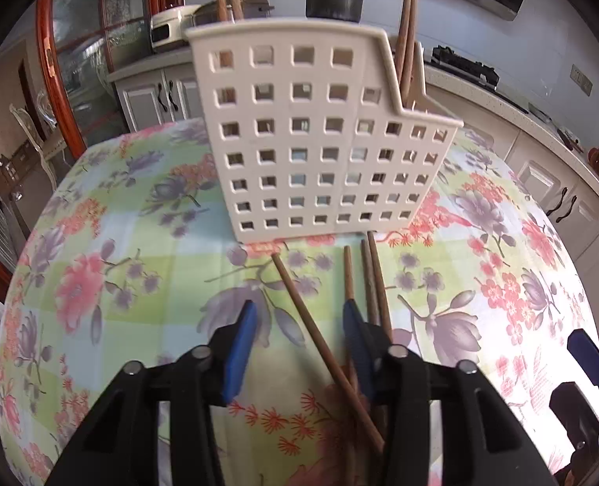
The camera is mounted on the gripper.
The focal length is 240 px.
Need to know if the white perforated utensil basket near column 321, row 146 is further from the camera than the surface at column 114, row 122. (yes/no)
No.

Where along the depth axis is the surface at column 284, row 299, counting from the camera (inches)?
6.1 inches.

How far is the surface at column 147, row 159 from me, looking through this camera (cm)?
26.1 centimetres.

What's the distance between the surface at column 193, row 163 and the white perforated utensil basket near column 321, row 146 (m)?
0.191 metres.

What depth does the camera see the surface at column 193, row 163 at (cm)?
24.9 centimetres.

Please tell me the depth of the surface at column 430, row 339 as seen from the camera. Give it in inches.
5.5 inches.

